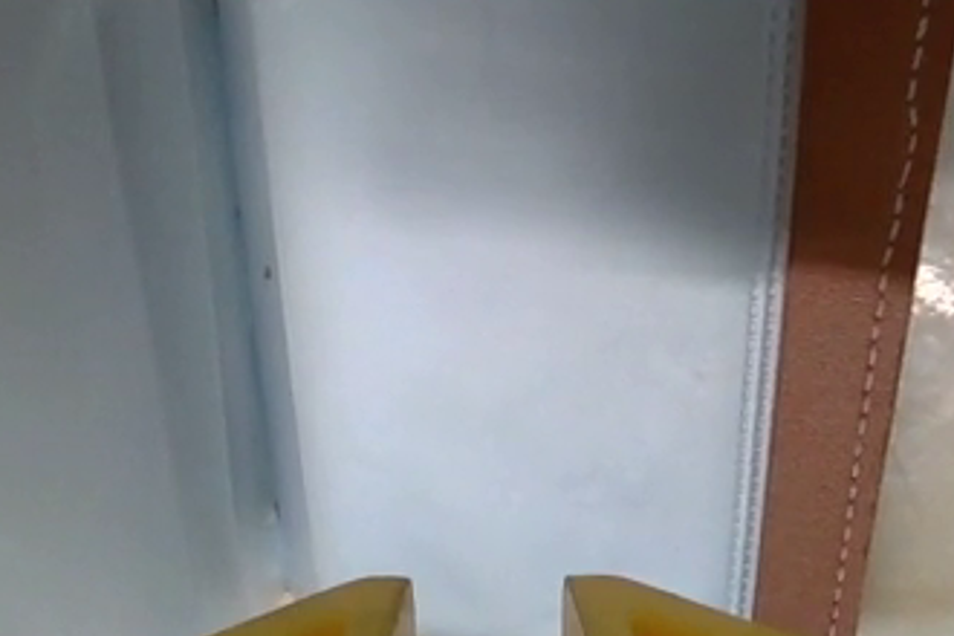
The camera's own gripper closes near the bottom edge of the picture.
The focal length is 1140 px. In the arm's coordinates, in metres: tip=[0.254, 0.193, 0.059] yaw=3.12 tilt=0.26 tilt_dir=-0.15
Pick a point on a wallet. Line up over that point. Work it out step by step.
Wallet: at (108, 252)
Going straight down, the gripper lands at: (588, 344)
Offset right in the picture ≈ -0.048 m
Offset up in the picture ≈ 0.017 m
Picture right, in the arm's axes = (cos(yaw), sin(yaw)) = (cos(3.12), sin(3.12)) = (-1.000, 0.022)
Picture up, in the arm's axes = (-sin(yaw), cos(yaw)) = (-0.022, -1.000)
Move = offset right * picture right + offset up * picture up = -0.048 * (-1.000, 0.022) + 0.017 * (-0.022, -1.000) = (0.048, -0.018) m
New position = tip + move = (0.254, 0.193) + (0.048, -0.018) = (0.302, 0.175) m
Distance to move = sqrt(0.048^2 + (-0.018)^2) = 0.051 m
Lined up to begin with (within 0.02 m)? 0.051 >= 0.02, so no
